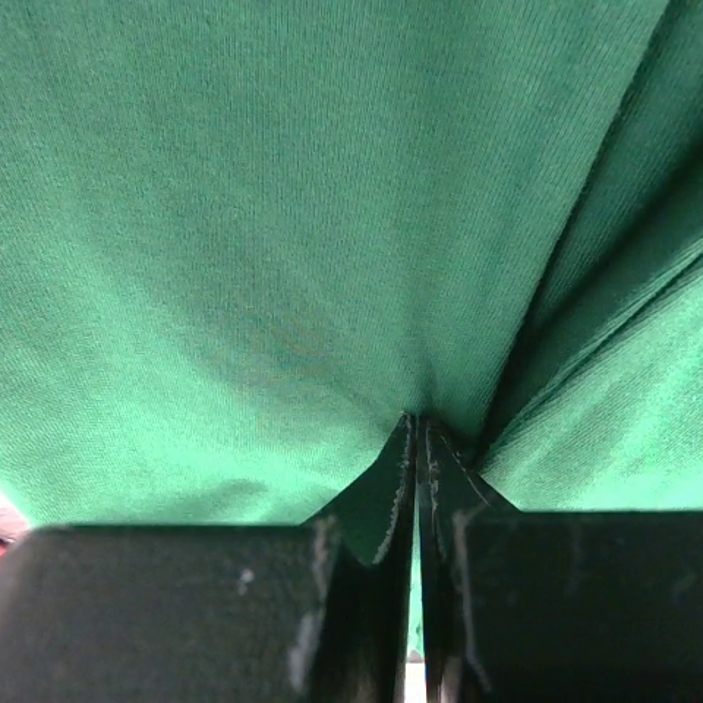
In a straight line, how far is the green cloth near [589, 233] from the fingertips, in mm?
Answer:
around 72 millimetres
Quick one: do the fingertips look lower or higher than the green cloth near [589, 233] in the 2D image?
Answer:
lower
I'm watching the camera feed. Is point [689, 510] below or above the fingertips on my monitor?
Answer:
below
